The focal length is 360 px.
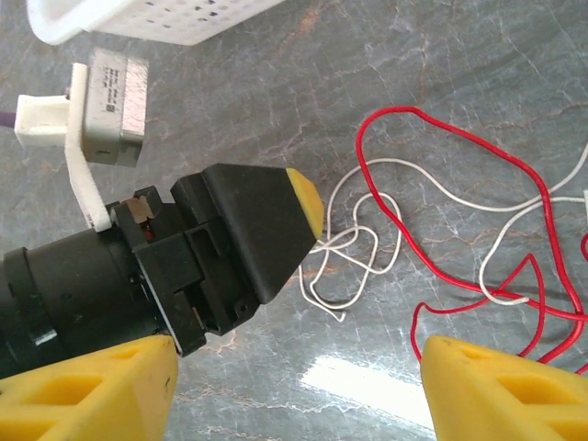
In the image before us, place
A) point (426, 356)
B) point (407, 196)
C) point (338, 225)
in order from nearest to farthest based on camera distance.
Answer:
1. point (426, 356)
2. point (407, 196)
3. point (338, 225)

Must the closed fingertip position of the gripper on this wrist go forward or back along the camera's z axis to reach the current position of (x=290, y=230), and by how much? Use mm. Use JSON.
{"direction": "forward", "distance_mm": 62}

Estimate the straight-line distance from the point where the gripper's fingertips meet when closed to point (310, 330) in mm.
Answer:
145

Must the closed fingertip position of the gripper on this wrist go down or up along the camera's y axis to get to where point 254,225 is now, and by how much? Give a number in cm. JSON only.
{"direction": "up", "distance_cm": 3.2}

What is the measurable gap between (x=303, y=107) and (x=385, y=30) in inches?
2.67

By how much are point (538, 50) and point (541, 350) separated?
5.65 inches

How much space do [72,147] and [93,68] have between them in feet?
0.124

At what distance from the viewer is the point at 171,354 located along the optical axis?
9.2 centimetres

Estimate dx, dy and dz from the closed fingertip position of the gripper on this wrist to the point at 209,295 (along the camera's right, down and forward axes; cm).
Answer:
(-3.3, -0.6, 4.1)

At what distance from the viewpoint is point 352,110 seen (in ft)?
0.731

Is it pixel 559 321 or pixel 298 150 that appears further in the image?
pixel 298 150

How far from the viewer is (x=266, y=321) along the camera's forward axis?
0.252 metres

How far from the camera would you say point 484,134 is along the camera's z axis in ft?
0.600

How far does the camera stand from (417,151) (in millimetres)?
201

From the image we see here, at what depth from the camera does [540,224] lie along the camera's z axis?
0.169 metres

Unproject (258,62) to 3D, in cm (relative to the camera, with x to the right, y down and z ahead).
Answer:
(-2.9, -11.5, 26.4)

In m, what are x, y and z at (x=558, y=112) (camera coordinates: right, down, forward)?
(0.122, -0.049, 0.167)

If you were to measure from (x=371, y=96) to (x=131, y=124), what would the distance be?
13.5 cm

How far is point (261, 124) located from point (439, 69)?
0.123 metres

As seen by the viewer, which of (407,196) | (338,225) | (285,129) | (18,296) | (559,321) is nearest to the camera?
(18,296)

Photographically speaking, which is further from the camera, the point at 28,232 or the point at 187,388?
the point at 28,232

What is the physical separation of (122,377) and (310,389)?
186mm

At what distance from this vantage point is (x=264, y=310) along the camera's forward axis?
0.833 feet

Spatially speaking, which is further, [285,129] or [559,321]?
[285,129]

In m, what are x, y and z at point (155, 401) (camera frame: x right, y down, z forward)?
(-0.033, 0.043, 0.083)

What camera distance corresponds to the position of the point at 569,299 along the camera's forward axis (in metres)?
0.162

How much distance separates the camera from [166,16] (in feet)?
0.760
